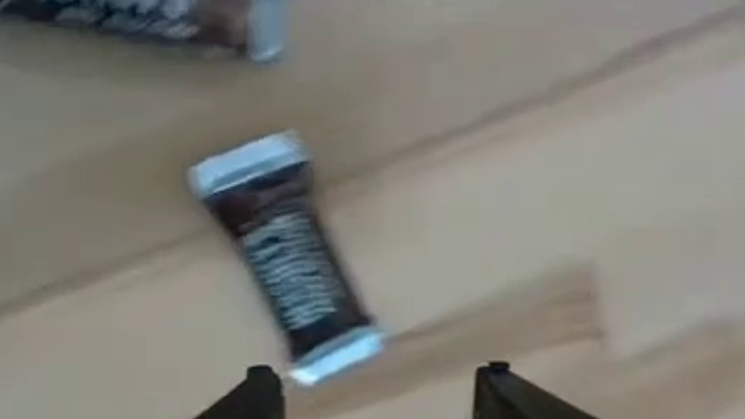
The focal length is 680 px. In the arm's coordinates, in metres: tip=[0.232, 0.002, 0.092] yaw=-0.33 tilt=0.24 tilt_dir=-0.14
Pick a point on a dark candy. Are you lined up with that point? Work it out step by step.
Dark candy: at (281, 260)
Spot straight below the gripper: (281, 250)
Offset right in the picture ≈ 0.000 m
Offset up in the picture ≈ -0.003 m
Picture right, in the arm's axes = (cos(yaw), sin(yaw)) = (cos(-0.33), sin(-0.33)) = (0.946, -0.324)
Picture up, in the arm's axes = (-sin(yaw), cos(yaw)) = (0.324, 0.946)
Move = offset right * picture right + offset up * picture up = 0.000 * (0.946, -0.324) + (-0.003) * (0.324, 0.946) = (-0.001, -0.003) m
New position = tip + move = (0.232, 0.002) + (-0.001, -0.003) = (0.231, -0.001) m
Length of the move = sqrt((-0.001)^2 + (-0.003)^2) = 0.003 m
Lined up (within 0.02 m)? 0.003 < 0.02, so yes
